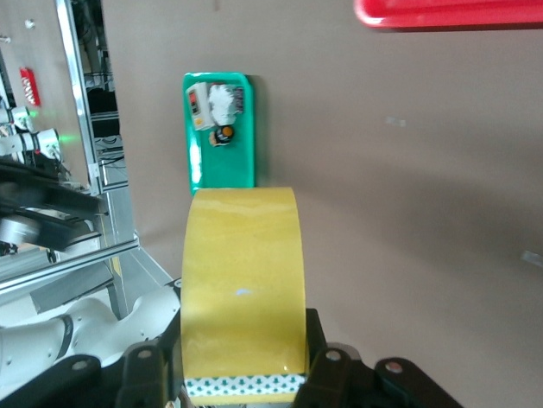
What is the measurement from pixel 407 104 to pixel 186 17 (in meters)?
0.607

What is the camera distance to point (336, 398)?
8.8cm

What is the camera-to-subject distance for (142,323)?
765 mm

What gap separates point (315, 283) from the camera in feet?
2.266

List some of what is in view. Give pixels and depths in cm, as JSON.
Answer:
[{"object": "tape", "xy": [243, 281], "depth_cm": 13.0}]

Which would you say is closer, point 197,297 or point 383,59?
point 197,297

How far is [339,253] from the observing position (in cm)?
61.8

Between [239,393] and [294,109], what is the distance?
548 millimetres

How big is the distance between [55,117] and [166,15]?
181.6 centimetres

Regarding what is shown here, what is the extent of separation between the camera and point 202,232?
13.9 centimetres

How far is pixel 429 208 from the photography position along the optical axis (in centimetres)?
47.0

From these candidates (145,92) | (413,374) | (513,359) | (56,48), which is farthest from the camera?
(56,48)

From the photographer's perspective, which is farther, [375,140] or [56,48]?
[56,48]

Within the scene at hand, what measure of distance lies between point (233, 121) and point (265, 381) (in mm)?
654

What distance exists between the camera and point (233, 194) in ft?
0.518

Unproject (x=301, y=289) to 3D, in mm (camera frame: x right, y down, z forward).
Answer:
(12, 33, 131)

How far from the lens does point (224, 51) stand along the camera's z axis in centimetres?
72.7

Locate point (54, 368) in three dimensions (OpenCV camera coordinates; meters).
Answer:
(-0.069, 0.053, 0.106)
